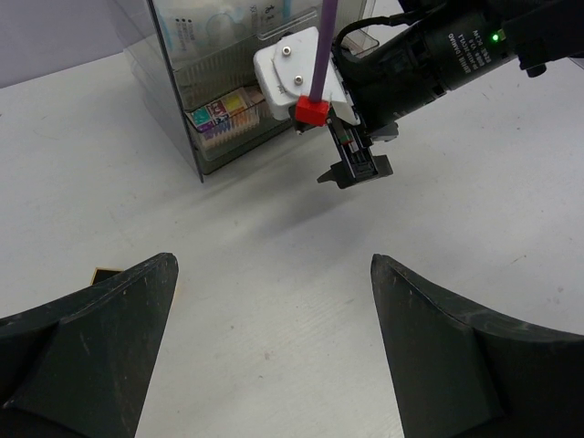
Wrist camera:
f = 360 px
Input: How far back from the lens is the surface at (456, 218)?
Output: ~42.6 cm
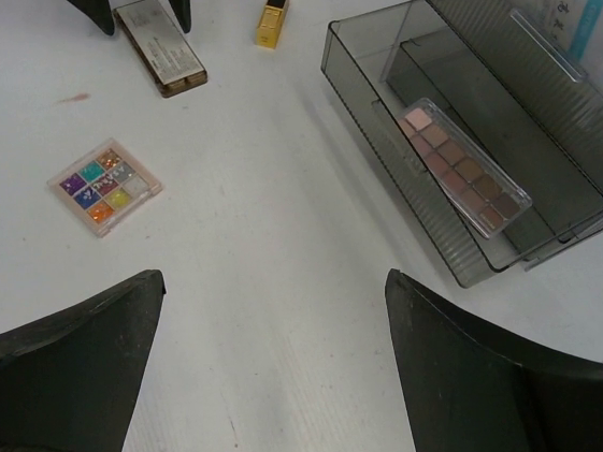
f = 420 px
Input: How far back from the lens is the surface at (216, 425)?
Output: ~30.7 cm
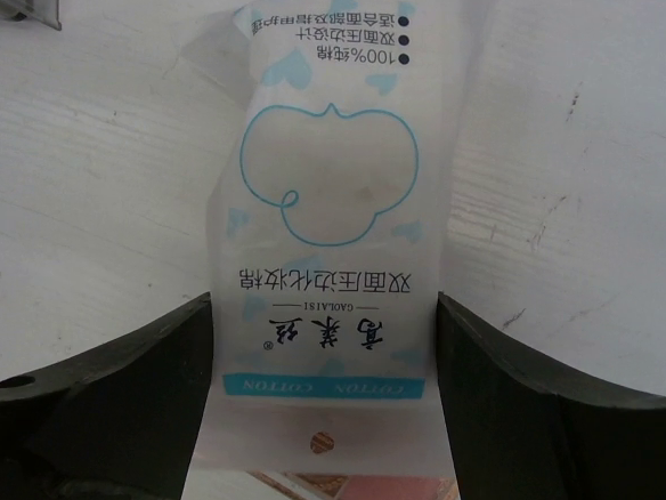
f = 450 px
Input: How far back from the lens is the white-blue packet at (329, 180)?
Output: ~12.1 cm
